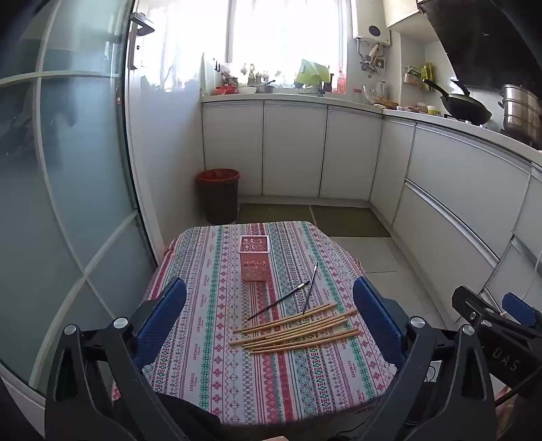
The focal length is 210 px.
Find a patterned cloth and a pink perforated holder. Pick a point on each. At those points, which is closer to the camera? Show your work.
Patterned cloth: at (243, 388), depth: about 29.4 cm
Pink perforated holder: at (256, 244), depth: about 56.5 cm
Compare the depths: 29.4 < 56.5
Answer: patterned cloth
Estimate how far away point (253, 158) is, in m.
1.340
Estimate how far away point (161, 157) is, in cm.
77.3
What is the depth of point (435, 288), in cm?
69.4
